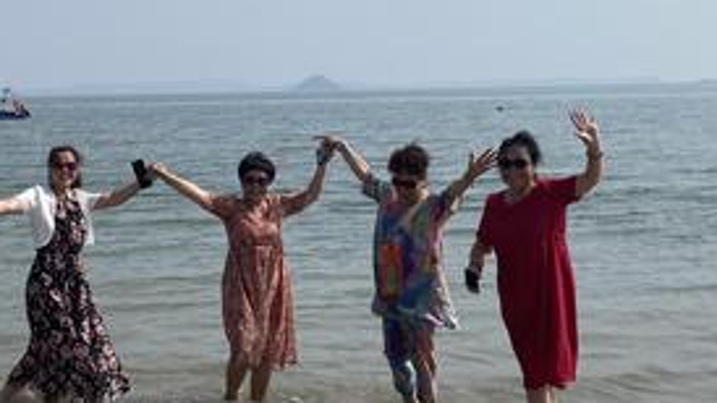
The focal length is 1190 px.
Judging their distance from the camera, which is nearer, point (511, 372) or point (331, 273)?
point (511, 372)

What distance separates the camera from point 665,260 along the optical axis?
46.7ft

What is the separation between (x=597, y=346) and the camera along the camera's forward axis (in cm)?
941

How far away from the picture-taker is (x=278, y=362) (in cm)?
738

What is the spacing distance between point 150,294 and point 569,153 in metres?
26.5

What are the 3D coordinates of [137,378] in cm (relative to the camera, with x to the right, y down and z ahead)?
(-158, 127, 839)

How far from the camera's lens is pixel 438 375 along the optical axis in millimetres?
8463

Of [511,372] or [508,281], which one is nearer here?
[508,281]

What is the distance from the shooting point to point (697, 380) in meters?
8.26

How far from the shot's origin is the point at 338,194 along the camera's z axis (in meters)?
22.4

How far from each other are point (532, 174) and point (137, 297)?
6.47m

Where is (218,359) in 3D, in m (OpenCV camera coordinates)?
(-1.06, 1.21, 8.98)

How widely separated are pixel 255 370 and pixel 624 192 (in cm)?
1689

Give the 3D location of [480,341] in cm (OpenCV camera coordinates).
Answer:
(95, 111, 953)

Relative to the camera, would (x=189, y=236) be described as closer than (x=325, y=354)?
No

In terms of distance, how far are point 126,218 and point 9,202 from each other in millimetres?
12189

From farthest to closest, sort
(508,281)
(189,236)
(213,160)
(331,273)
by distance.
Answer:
(213,160), (189,236), (331,273), (508,281)

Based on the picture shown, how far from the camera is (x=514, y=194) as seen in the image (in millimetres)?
6267

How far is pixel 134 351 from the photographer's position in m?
9.29

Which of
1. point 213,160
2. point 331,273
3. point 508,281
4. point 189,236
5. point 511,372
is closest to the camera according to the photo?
point 508,281

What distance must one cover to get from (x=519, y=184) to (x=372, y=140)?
47.7 metres

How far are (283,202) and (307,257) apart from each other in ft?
24.5

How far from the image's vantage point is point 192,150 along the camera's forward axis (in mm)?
45597
